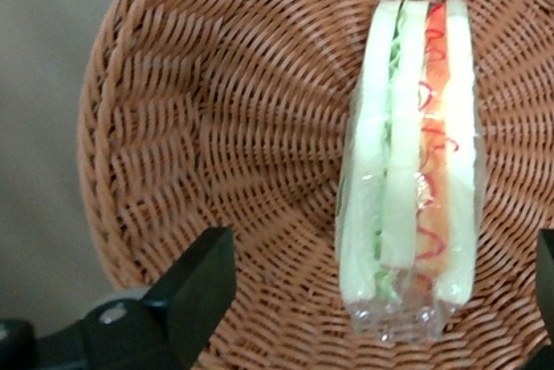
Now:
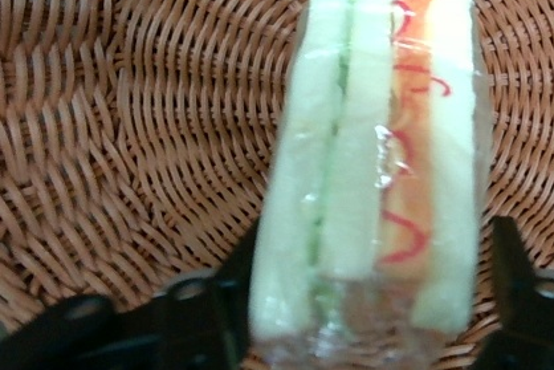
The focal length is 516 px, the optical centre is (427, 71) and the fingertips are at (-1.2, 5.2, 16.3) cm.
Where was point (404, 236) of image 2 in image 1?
[431, 242]
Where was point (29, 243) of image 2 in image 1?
[143, 245]
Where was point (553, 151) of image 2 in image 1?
[529, 184]
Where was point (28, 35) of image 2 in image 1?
[148, 91]
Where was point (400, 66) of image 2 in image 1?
[425, 130]
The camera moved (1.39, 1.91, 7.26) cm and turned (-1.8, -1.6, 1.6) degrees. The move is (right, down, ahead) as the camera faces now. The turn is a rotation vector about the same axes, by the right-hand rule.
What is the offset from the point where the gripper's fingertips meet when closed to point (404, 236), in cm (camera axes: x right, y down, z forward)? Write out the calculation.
Same point in image 1: (431, 242)
Lens distortion: small
Without the rotation = (431, 242) rotated by (1.8, 1.6, -1.6) degrees = (450, 224)
Disparity in x = 450 - 404 = 46 px
Pixels from centre = 450 - 427 = 23 px
Depth = (focal length * move right - pixels from centre * move ahead) / disparity = (516 * 1.39 - 23 * 7.26) / 46 = (717.24 - 166.98) / 46 = 550.26 / 46 = 12.0 cm
Right of the camera = (x - centre x) * depth / focal length = (404 - 427) * 12.0 / 516 = -0.5 cm
Down from the camera = (y - centre y) * depth / focal length = (236 - 71) * 12.0 / 516 = 3.8 cm
Offset = (right, down, depth) - fingertips = (-0.5, 3.8, 12.0) - (-1.2, 5.2, 16.3) = (0.7, -1.4, -4.3) cm
Would the fingertips close on that exact spot? no
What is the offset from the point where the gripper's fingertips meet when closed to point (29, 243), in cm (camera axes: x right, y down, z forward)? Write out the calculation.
Same point in image 1: (143, 245)
Lens distortion: small
Without the rotation = (143, 245) rotated by (1.8, 1.6, -1.6) degrees = (169, 232)
Disparity in x = 169 - 29 = 140 px
Pixels from centre = 169 - 427 = -258 px
Depth = (focal length * move right - pixels from centre * move ahead) / disparity = (516 * 1.39 - (-258) * 7.26) / 140 = (717.24 - (-1873.08)) / 140 = 2590.32 / 140 = 18.5 cm
Right of the camera = (x - centre x) * depth / focal length = (29 - 427) * 18.5 / 516 = -14.3 cm
Down from the camera = (y - centre y) * depth / focal length = (243 - 71) * 18.5 / 516 = 6.2 cm
Offset = (right, down, depth) - fingertips = (-14.3, 6.2, 18.5) - (-1.2, 5.2, 16.3) = (-13.1, 1.0, 2.2) cm
Would the fingertips close on that exact spot? no
